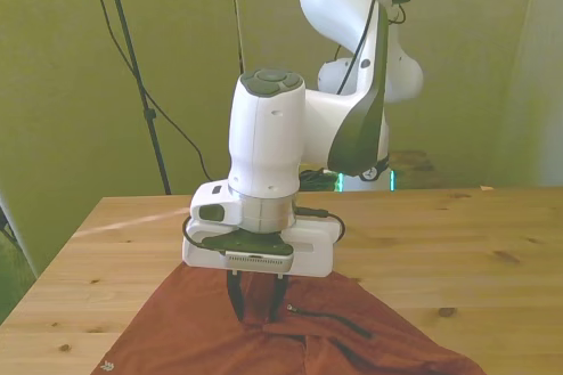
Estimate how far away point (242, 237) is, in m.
0.58
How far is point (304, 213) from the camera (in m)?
0.57
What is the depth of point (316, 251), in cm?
58.3
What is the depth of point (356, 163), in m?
0.55
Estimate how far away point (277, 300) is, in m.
0.63
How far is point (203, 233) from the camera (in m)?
0.57
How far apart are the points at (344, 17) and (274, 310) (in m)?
0.42
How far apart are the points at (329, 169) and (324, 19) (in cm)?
22.8
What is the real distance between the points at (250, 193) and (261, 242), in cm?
8.8
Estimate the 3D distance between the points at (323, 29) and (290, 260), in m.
0.34
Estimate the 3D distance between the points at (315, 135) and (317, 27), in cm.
21.7
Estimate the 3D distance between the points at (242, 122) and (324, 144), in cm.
11.5
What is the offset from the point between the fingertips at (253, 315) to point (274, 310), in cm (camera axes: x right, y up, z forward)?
3.2, 1.0, -1.9
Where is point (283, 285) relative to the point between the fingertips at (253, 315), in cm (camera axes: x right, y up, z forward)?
4.6, 5.0, -4.2
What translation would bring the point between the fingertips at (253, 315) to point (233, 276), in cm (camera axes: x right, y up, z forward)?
-2.3, 6.3, -4.9
